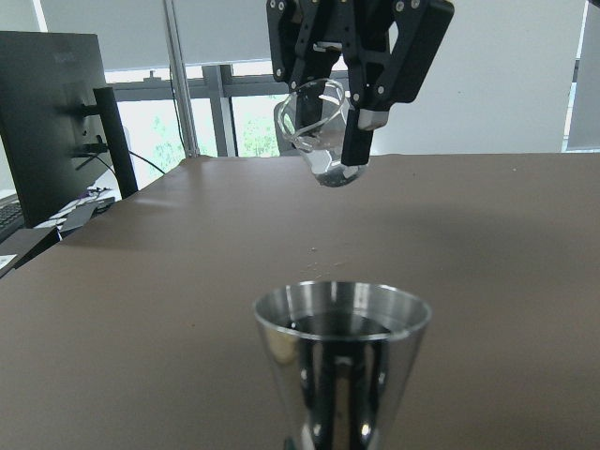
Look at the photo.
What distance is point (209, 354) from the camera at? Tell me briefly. Roughly 46.6 centimeters.
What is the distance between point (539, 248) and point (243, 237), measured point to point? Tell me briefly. It's about 45.8 centimeters.
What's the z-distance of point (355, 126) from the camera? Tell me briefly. Roughly 30.5 centimeters from the viewpoint.
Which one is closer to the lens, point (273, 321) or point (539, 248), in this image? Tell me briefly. Point (273, 321) is closest.
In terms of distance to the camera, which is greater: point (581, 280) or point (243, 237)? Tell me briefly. That's point (243, 237).
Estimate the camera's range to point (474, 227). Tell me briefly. The depth is 72.0 centimeters.
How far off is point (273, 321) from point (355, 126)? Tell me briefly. Approximately 20.9 centimeters.
